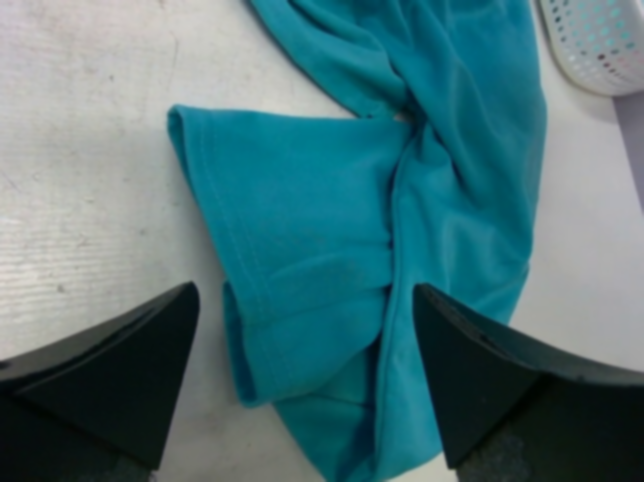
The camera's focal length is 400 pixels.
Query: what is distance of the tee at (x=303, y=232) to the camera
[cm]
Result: 18 centimetres
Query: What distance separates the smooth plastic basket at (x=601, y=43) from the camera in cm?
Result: 40 centimetres
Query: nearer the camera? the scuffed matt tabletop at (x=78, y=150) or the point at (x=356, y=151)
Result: The scuffed matt tabletop at (x=78, y=150)
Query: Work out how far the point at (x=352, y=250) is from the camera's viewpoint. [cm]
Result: 20 centimetres
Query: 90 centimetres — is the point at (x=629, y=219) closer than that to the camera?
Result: Yes
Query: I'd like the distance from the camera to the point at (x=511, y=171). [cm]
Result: 26 centimetres
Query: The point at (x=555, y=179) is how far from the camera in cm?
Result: 39 centimetres
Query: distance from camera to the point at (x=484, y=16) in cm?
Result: 34 centimetres
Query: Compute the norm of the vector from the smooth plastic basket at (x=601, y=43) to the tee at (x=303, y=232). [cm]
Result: 41 centimetres
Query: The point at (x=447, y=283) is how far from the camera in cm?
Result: 22 centimetres
